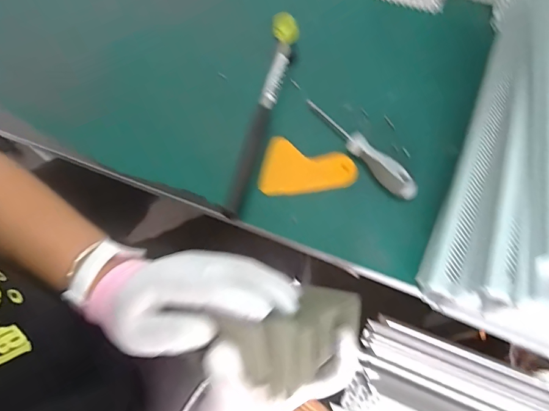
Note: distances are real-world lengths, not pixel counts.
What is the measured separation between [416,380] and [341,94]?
512 millimetres

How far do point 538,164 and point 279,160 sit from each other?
254 millimetres

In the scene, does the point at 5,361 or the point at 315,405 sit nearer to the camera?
the point at 5,361

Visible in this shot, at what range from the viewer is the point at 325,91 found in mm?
773

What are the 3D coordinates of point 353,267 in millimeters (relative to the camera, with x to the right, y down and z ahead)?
(84, 67, 429)

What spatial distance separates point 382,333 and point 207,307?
1.110 feet

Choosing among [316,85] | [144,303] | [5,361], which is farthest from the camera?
[316,85]

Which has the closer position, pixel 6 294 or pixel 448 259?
pixel 6 294

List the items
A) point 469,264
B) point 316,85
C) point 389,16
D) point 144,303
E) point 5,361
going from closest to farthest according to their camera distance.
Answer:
point 5,361 < point 144,303 < point 469,264 < point 389,16 < point 316,85

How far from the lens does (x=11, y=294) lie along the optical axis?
264 mm

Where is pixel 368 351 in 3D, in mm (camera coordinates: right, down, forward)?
(126, 196, 534)

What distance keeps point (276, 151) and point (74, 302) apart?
0.257 meters

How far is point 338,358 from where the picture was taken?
31.0 centimetres

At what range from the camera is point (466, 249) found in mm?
320

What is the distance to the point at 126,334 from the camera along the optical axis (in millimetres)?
288

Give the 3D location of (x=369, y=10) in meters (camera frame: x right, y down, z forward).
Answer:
(0.160, -0.330, 0.678)

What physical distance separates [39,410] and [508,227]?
0.317m

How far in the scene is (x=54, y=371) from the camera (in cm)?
26.2

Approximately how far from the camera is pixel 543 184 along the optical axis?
26.2 cm

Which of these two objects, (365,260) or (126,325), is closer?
(126,325)

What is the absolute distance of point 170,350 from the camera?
0.279 metres

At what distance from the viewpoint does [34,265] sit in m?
0.323

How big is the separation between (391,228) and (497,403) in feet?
0.858
